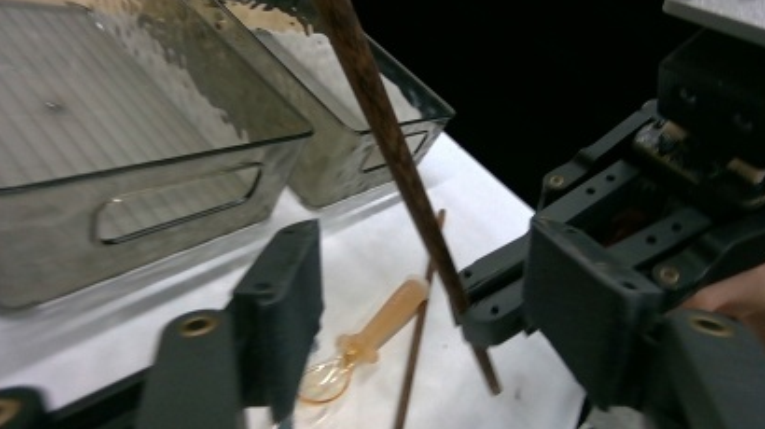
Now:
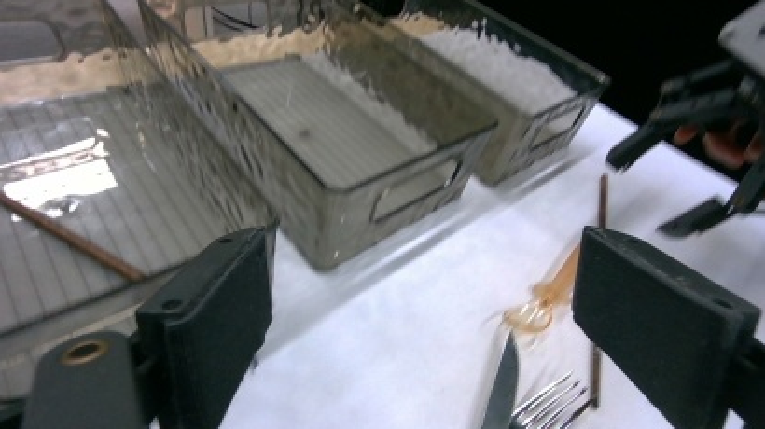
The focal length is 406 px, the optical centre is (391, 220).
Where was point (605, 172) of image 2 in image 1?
[445, 206]
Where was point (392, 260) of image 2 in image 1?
[144, 297]
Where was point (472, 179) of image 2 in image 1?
[287, 199]
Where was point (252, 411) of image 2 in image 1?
out of view
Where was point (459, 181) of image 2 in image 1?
[264, 198]
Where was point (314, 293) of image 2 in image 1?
out of view
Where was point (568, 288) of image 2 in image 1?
[377, 340]
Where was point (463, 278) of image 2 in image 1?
hidden
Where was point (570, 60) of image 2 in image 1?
[419, 85]
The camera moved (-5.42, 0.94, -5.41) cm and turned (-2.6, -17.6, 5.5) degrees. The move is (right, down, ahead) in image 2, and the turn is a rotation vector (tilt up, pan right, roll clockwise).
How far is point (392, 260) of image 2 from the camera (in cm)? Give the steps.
Same point in image 1: (144, 297)
Lens distortion: small
With the camera's turn undone = (144, 297) rotated by (2.6, 17.6, -5.5) degrees = (299, 285)
Shift in x = 299 - 392 = -93 px
Pixels from centre = 299 - 391 = -92 px
Depth = (focal length · move right - pixels from centre · move ahead) / shift = (406 · (-5.42) - (-92) · (-5.41)) / (-93) = (-2200.52 - 497.72) / (-93) = -2698.24 / (-93) = 29.0 cm
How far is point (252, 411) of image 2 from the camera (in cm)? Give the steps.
Same point in image 1: out of view, so can't triangulate
Depth ≈ 20.1 cm
